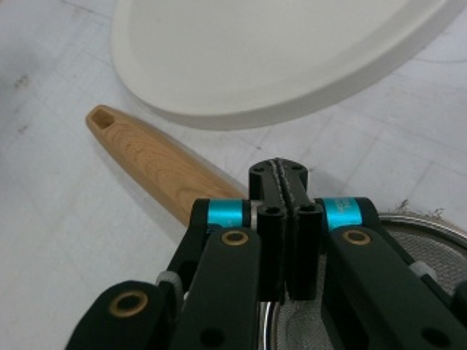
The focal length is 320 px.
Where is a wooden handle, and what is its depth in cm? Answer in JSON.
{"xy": [177, 178], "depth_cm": 12.1}
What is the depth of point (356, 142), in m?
0.114
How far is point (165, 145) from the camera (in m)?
0.146
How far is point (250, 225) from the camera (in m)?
0.080
